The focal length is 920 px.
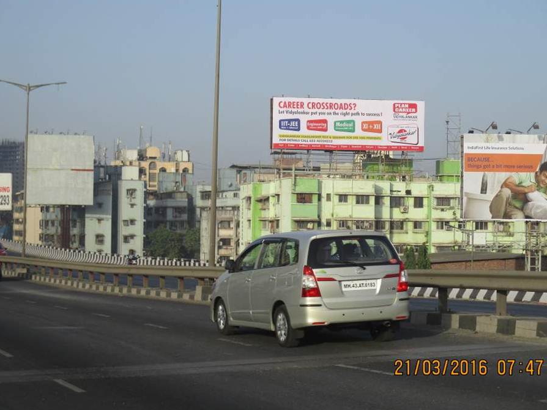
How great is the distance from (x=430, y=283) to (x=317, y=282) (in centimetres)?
404

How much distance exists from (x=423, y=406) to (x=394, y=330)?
5.17 meters

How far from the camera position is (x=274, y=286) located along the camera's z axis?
45.4 feet

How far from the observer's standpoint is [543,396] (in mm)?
8781

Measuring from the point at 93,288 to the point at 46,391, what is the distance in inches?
1068

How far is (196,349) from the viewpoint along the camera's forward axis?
13.9m

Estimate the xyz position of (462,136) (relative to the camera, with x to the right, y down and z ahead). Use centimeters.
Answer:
(1100, -396, 5346)

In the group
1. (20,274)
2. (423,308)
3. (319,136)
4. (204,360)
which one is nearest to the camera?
(204,360)

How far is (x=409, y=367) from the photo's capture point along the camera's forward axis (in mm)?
11132

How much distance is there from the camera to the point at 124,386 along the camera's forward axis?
10323 millimetres

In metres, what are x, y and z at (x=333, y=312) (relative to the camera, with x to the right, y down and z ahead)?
(0.84, 1.50, 12.89)

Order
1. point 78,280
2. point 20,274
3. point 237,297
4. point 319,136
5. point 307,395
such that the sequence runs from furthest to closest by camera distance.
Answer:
point 319,136
point 20,274
point 78,280
point 237,297
point 307,395

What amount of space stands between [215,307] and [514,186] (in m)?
40.0

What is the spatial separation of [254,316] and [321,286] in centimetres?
210

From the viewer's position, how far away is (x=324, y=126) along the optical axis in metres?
74.5

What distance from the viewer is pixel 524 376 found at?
10.0 meters

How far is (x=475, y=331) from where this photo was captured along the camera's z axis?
14666 millimetres

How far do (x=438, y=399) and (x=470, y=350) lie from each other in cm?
363

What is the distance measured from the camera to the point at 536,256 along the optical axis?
188ft

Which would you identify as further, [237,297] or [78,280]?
[78,280]

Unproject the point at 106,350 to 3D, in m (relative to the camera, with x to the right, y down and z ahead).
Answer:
(-2.52, 2.20, 13.93)

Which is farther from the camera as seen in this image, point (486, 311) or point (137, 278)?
point (137, 278)

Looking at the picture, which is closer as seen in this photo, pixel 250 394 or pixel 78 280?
pixel 250 394
